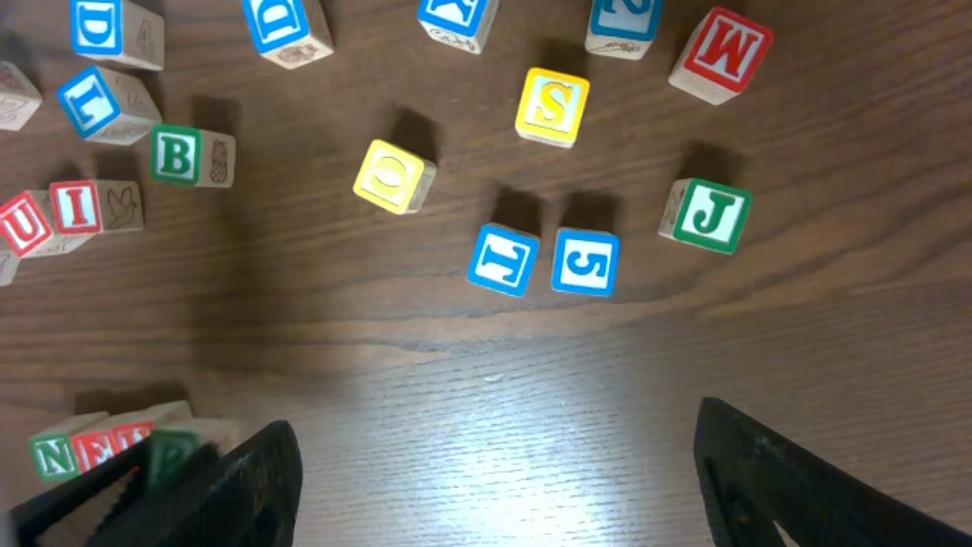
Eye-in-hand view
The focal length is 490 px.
Question: lateral delta fingertips to the pale wooden cube at (x=116, y=29)
1: left by 19 cm 2: right by 19 cm
Answer: 1

Question: whats the distance gripper tips -> the yellow-faced cube at (x=397, y=175)
1: 176 cm 2: 18 cm 3: 38 cm 4: 82 cm
Answer: 2

Question: How far past the fingertips, in the pointing direction, is the pale wooden cube at (x=116, y=29)?
1: 13 cm 2: 36 cm 3: 21 cm
Answer: 3

